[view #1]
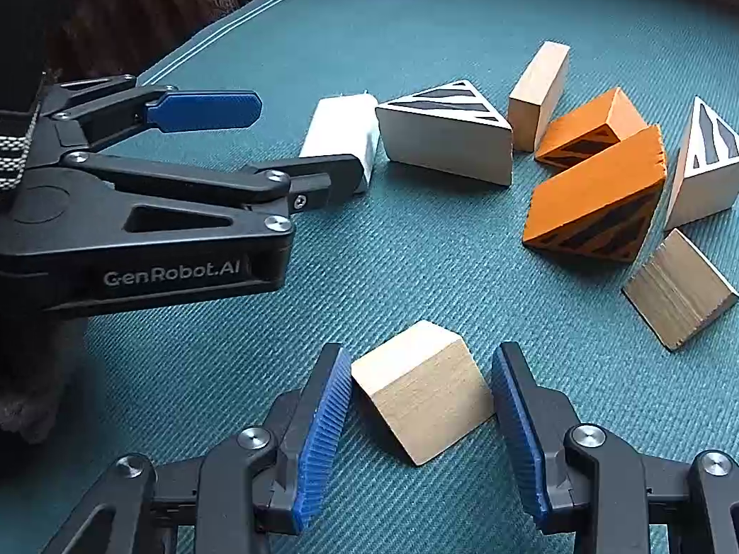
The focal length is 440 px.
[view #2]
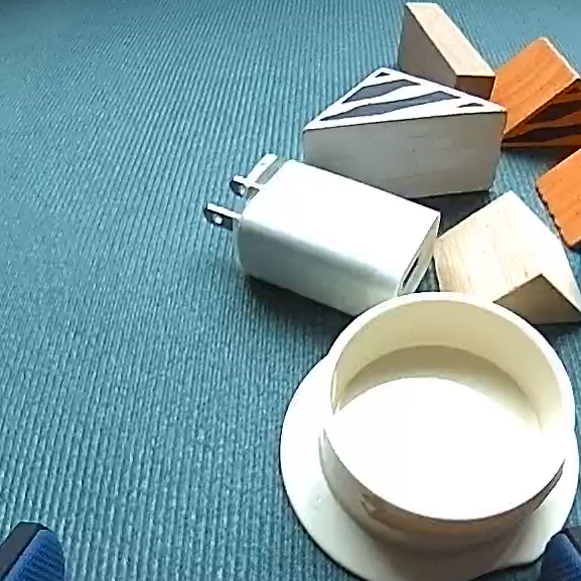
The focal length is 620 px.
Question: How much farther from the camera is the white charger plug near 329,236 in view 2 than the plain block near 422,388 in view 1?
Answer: 32 mm

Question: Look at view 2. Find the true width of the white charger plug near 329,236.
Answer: around 33 mm

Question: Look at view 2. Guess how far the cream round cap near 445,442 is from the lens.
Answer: around 117 mm

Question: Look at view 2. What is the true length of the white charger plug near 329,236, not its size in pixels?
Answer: around 47 mm

